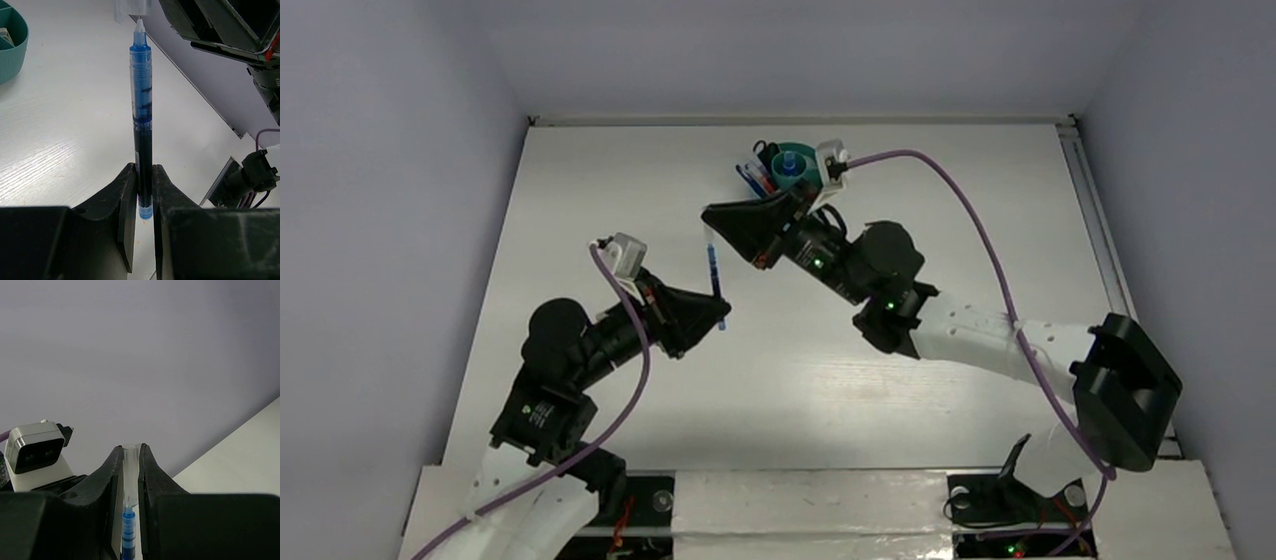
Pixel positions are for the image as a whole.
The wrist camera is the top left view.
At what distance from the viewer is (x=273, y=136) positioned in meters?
0.748

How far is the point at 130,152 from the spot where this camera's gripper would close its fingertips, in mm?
344

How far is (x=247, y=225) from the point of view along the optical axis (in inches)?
1.23

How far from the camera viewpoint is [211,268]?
1.11 inches

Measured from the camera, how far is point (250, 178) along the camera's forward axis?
51.4cm

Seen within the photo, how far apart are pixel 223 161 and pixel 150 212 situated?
1.815 feet

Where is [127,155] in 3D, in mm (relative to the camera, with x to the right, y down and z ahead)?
(-25, 34, 485)

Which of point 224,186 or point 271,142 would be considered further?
point 271,142

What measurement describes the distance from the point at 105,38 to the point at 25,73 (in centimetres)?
28.9

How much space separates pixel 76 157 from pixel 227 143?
1.583ft

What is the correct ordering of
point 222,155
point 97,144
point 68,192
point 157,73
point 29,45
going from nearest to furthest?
point 68,192 → point 97,144 → point 29,45 → point 222,155 → point 157,73

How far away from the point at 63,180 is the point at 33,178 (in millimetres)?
45

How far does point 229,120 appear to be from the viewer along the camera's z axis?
0.817m

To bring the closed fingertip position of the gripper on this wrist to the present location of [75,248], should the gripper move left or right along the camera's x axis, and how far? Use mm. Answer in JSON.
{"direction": "left", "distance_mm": 16}

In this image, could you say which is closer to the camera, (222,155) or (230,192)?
(230,192)

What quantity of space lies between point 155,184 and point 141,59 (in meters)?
0.054

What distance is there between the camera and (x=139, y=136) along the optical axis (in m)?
0.112

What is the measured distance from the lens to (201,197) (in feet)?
1.729

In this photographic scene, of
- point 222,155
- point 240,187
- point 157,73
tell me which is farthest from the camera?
point 157,73

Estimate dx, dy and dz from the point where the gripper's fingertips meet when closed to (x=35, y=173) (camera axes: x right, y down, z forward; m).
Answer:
(-0.170, 0.035, 0.224)

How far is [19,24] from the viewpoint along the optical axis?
0.411 m

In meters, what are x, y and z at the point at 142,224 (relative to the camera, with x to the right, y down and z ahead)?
(0.005, 0.155, 0.417)

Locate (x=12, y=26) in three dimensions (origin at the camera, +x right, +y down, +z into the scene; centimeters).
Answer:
(-22.6, -20.0, 41.9)

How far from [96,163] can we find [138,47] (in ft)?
1.204

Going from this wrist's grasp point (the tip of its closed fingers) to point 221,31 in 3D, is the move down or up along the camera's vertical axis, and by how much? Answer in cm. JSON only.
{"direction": "up", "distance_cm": 7.0}

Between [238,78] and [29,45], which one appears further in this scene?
[238,78]

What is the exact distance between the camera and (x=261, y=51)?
10.9 cm
